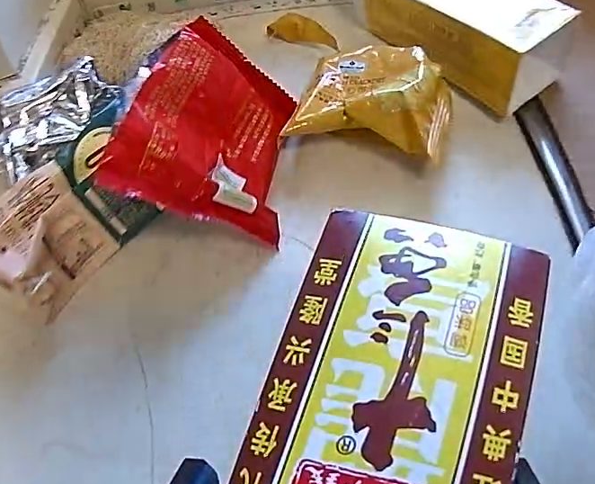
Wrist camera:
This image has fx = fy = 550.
The camera's distance to the surface at column 42, row 468 comes out to 20 cm.
Comparing the surface at column 280, row 222 with the surface at column 341, row 454, the object at greater depth is the surface at column 280, row 222.
From the viewpoint of this photo, the surface at column 278, row 165 is 27 cm away.
Looking through the camera, the surface at column 306, row 449 is about 10 cm away.
Between the surface at column 198, row 475 and the surface at column 172, row 221, the greater distance from the camera belongs to the surface at column 172, row 221.
The estimated distance from the surface at column 198, row 475 to the surface at column 306, row 449 is 2 cm.
